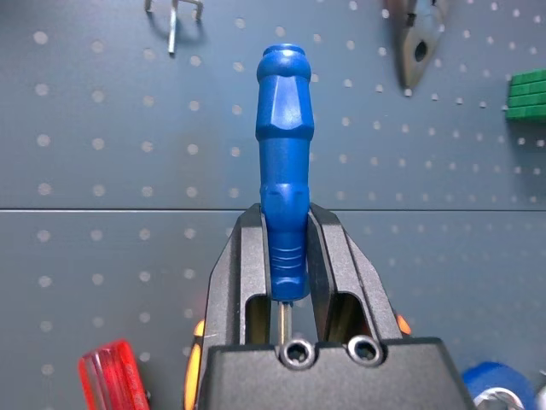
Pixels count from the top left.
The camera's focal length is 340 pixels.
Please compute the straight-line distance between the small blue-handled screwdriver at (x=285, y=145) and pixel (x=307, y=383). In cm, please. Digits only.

10.9

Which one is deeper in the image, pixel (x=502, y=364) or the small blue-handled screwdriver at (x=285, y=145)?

pixel (x=502, y=364)

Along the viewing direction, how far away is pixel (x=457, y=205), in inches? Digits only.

10.5

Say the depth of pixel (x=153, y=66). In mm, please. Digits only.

192

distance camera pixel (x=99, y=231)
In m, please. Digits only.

0.192

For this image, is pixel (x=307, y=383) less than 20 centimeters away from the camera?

Yes

